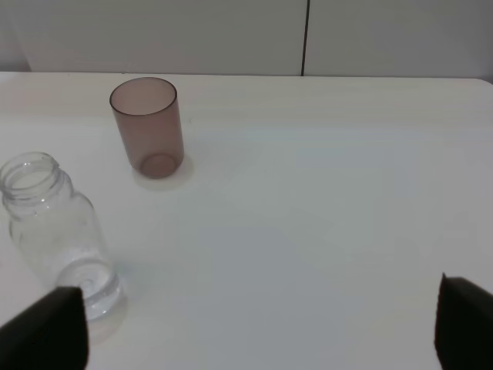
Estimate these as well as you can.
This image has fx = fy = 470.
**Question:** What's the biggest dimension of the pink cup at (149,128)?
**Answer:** roughly 0.11 m

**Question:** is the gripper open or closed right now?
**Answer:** the gripper is open, with its dark fingers far apart at the bottom corners.

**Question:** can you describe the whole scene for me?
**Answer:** a clear, open-topped bottle and a pinkish-brown cup stand on the left side of a white table, with the cup further back. the rest of the tabletop is empty, and there's a plain grey surface behind it. two dark gripper fingers poke in at the bottom corners.

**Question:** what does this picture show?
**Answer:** it shows a mostly empty white table with a clear bottle and a pinkish-brown cup on the left, seen from above a gripper's dark fingers.

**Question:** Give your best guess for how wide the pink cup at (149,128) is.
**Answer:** roughly 0.07 m

